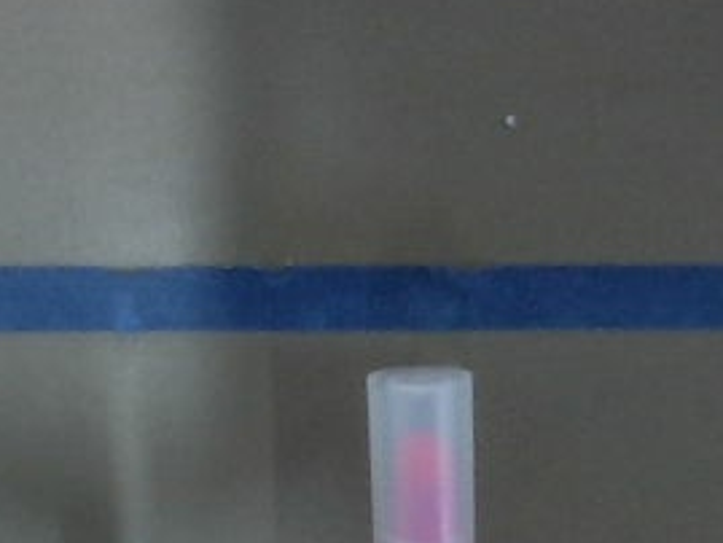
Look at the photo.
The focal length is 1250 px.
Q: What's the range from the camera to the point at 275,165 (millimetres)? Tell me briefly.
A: Close to 185 millimetres.
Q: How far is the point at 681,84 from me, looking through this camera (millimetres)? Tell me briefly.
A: Roughly 188 millimetres.
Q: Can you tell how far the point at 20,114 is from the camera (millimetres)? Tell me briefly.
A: Close to 181 millimetres.
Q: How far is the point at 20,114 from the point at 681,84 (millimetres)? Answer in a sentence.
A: I'd say 96 millimetres.
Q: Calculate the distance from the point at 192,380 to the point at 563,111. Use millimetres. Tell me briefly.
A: 67 millimetres or so.
